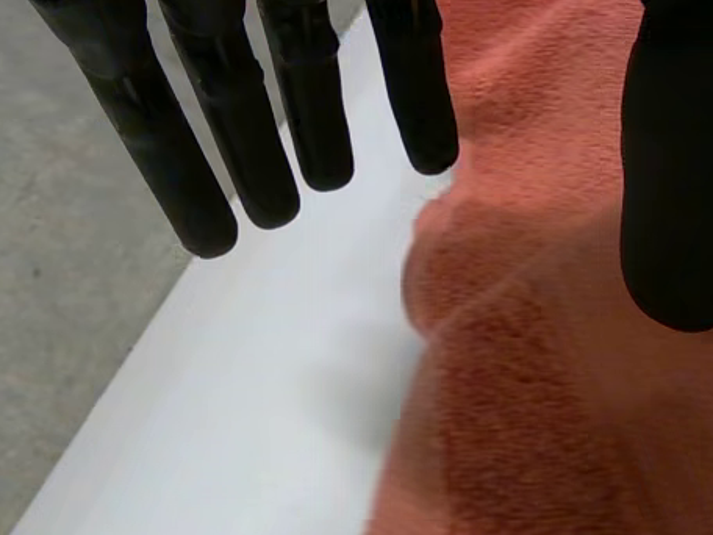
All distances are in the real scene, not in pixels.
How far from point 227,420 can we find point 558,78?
0.751 ft

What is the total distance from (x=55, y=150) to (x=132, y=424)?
0.813 ft

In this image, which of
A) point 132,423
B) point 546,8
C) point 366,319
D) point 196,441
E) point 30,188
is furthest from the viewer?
point 30,188

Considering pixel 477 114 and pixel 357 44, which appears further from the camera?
pixel 357 44

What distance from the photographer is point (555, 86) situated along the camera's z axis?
20.2cm

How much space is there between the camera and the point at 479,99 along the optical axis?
0.227m

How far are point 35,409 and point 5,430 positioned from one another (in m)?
0.027

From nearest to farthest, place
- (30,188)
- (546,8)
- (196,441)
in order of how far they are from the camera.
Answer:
(546,8), (196,441), (30,188)

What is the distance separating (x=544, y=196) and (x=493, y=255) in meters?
0.026

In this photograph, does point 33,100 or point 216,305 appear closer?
point 216,305

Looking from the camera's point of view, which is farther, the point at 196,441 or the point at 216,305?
the point at 216,305

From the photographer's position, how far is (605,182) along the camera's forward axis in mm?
167

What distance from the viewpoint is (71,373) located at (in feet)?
1.789

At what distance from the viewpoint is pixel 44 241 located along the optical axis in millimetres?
534

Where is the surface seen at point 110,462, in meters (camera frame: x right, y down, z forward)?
(-0.169, 0.135, 0.428)

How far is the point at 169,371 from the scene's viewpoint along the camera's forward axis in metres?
0.441

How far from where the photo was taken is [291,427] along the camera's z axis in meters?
0.266

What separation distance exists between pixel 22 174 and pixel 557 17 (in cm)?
46.7

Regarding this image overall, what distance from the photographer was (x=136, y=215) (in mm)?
569

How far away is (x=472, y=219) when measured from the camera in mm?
200

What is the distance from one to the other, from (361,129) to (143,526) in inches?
11.02

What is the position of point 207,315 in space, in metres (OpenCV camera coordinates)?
(-0.107, 0.035, 0.452)

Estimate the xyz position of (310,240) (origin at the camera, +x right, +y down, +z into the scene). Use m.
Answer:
(-0.028, -0.016, 0.380)
